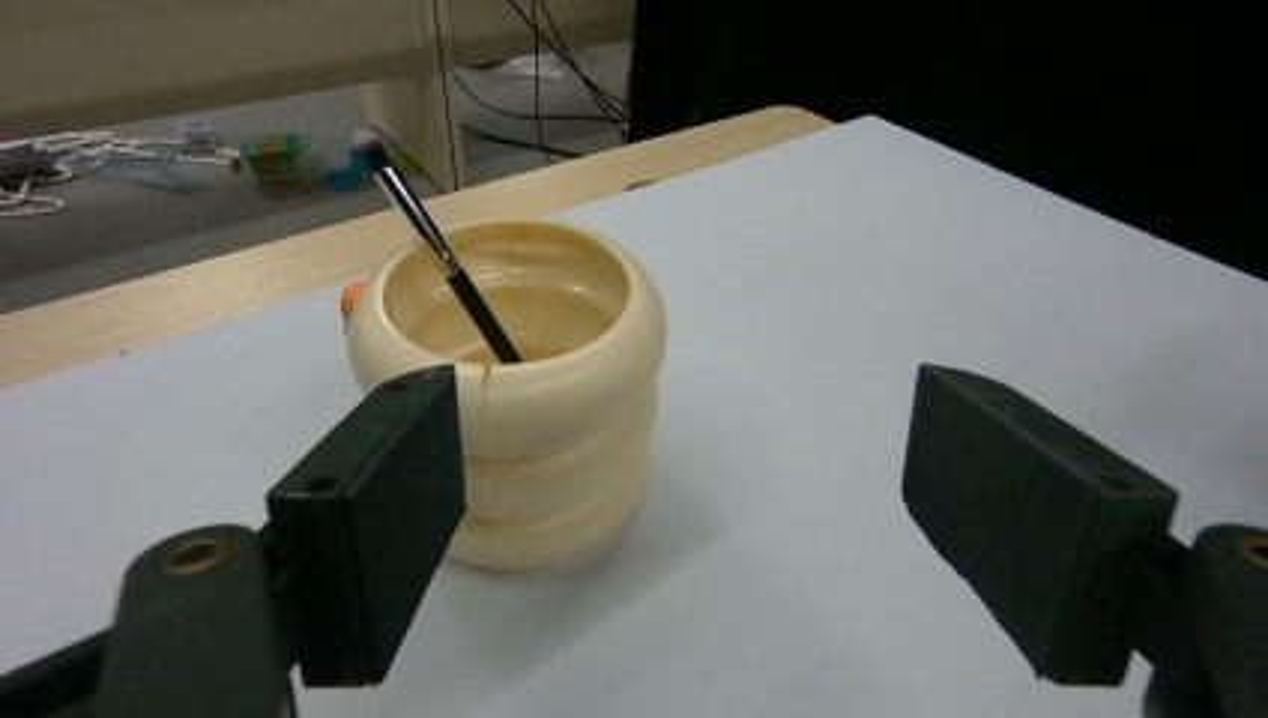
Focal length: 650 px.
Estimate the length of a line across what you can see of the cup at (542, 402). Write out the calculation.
Actual size ≈ 12.7 cm
Edge pixels: (452, 231), (614, 538)
Apparent size = sqrt((614 - 452)^2 + (538 - 231)^2) = 347 px
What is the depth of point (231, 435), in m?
0.279
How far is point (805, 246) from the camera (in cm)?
42.6
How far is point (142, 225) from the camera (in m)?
1.584
